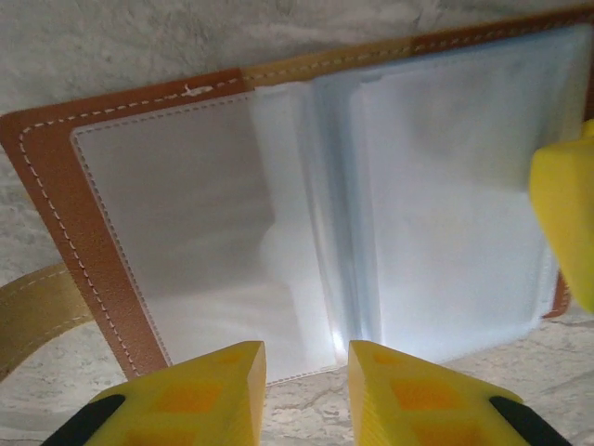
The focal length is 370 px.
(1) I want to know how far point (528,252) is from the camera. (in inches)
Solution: 4.8
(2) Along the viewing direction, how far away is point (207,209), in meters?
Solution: 0.101
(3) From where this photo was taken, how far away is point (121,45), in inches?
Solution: 3.5
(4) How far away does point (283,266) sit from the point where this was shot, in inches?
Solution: 4.4
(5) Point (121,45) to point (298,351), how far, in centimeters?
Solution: 10.9
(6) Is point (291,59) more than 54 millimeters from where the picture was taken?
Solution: yes
